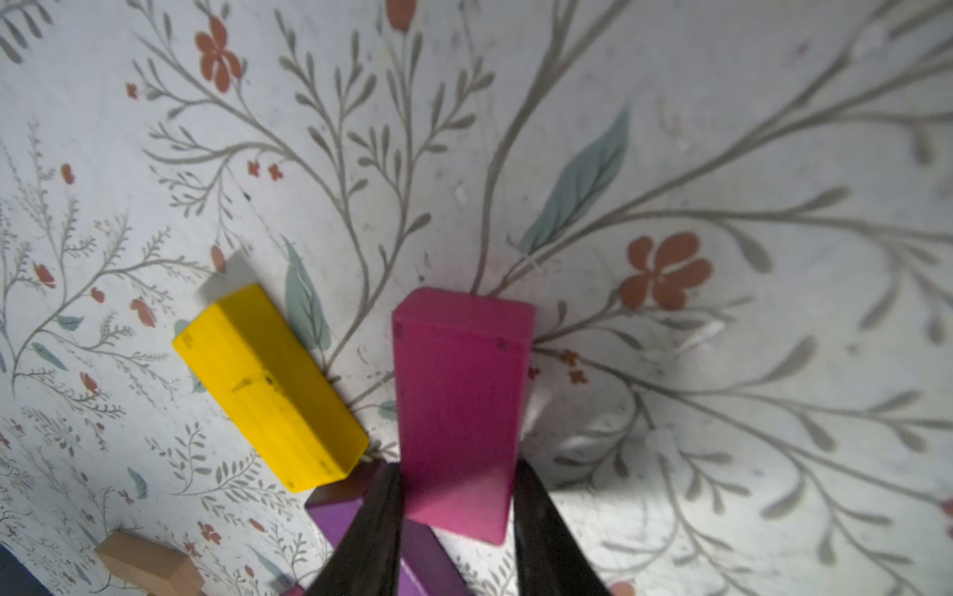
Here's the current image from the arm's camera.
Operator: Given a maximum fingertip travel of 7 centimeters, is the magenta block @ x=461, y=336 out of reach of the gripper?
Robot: no
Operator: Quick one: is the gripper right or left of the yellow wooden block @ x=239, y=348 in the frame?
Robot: right
